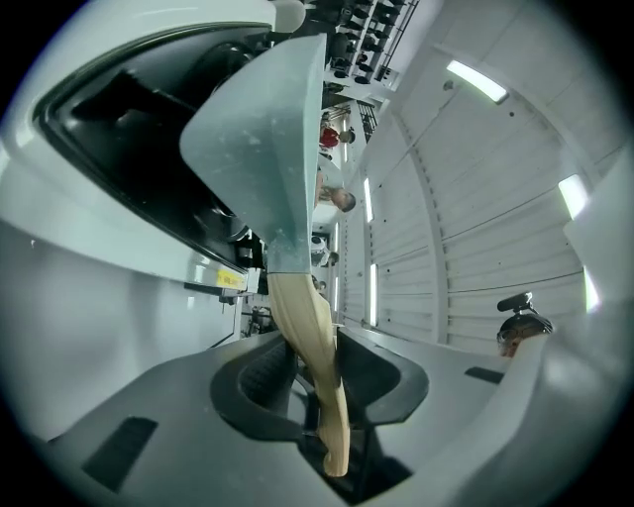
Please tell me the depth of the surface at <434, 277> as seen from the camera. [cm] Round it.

163 cm

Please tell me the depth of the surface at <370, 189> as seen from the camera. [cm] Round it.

389 cm

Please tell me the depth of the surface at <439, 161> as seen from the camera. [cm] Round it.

171 cm

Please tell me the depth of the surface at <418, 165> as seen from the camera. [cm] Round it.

207 cm

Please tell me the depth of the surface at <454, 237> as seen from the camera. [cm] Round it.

155 cm

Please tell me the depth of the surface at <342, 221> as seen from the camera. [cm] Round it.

547 cm

